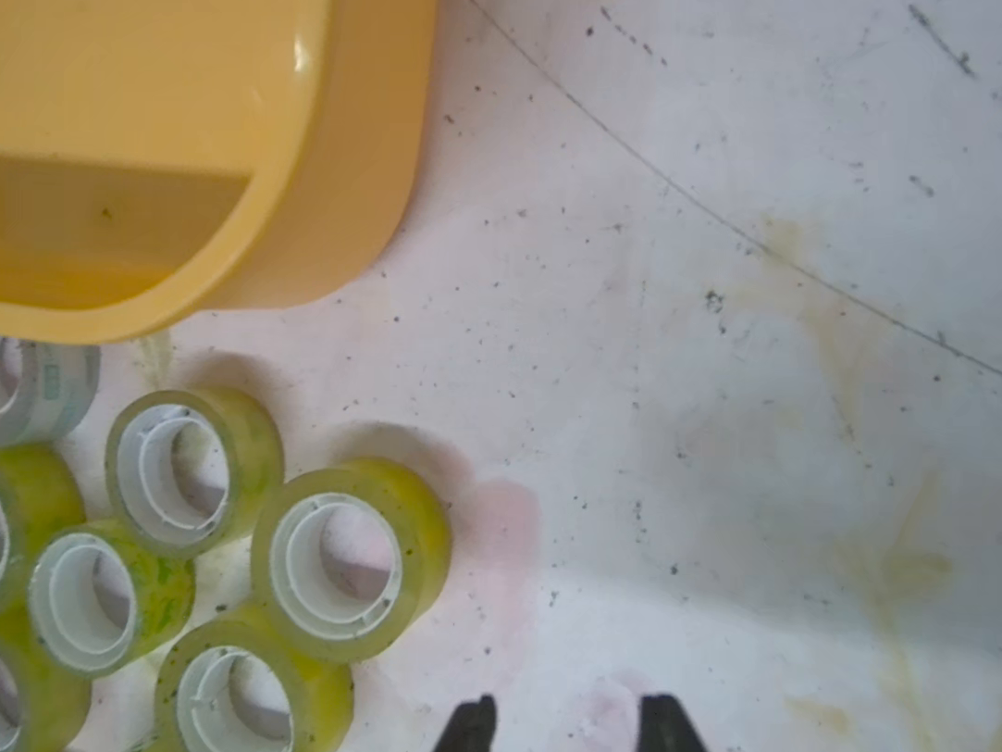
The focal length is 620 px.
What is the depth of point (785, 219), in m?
0.148
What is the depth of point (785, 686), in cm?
15.0
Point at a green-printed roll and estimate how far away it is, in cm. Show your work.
Position in the image: (138, 619)
Edges: (67, 668), (138, 542)
Size in the image = √((138 − 67)² + (668 − 542)²) = 145 px
Physical size ≈ 4.0 cm
Depth = focal length × physical size / size in the image = 620 × 4.0 / 145 = 17.1 cm
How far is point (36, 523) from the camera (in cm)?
18.1
